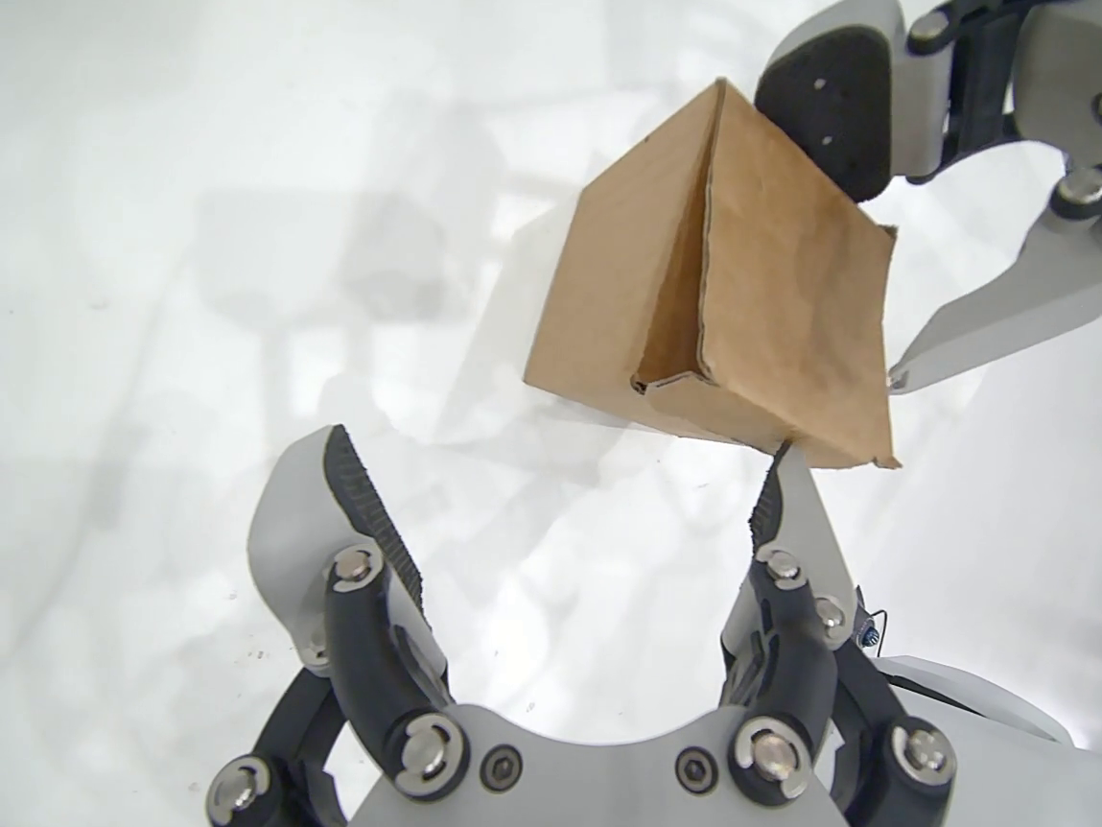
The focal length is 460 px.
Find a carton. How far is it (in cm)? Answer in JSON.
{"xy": [750, 286], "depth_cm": 10.5}
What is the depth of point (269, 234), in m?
0.135
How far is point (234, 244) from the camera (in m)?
0.131
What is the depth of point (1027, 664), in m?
2.582
